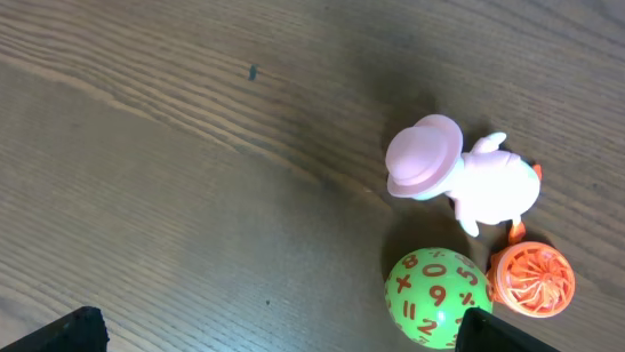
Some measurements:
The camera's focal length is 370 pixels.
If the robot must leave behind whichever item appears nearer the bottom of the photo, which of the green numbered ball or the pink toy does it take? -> The pink toy.
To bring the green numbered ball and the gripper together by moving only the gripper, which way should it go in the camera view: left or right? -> Right.
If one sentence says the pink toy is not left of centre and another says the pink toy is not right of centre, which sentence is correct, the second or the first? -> The first.
